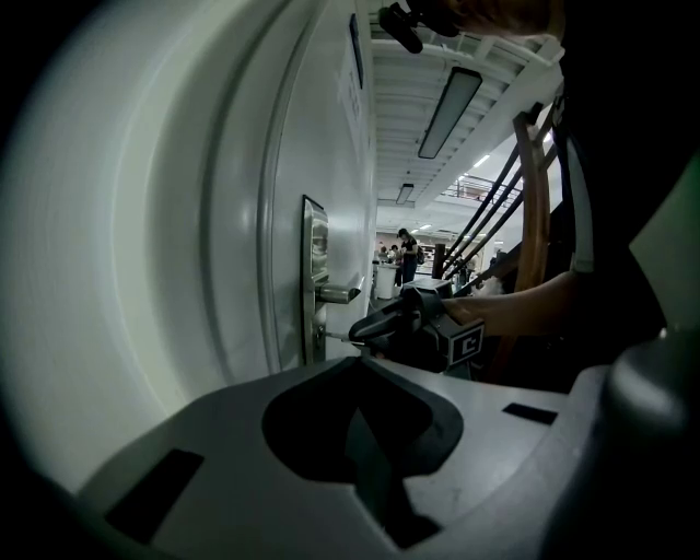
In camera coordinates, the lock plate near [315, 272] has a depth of 21.6 cm.
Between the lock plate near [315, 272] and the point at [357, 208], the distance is 45.7 cm.
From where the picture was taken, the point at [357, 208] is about 59.3 cm away.
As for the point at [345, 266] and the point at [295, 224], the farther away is the point at [345, 266].
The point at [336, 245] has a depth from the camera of 35.8 cm.
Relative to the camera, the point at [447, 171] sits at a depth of 217.4 cm.
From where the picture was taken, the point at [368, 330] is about 23.0 cm away.
